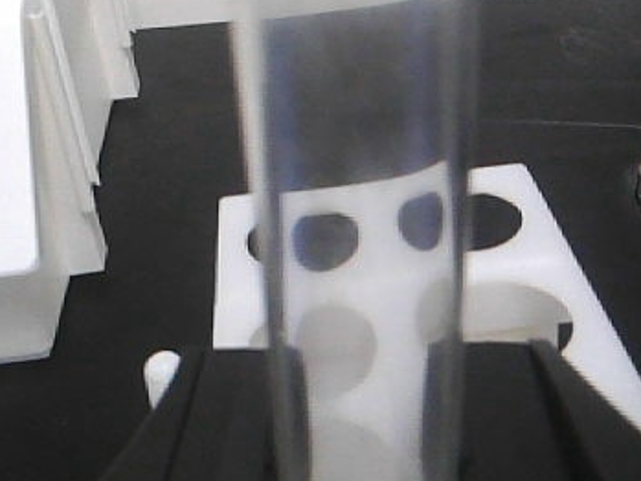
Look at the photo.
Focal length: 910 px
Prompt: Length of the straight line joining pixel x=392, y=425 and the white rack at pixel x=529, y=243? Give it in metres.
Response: Approx. 0.095 m

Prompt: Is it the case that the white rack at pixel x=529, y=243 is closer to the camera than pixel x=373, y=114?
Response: No

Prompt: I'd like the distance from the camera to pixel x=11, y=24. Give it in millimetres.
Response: Approx. 260 mm

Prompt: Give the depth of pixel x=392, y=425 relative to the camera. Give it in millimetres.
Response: Approx. 93 mm

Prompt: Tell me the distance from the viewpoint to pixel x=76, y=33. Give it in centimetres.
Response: Approx. 35.7 cm

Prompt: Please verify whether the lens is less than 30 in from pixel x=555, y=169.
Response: Yes

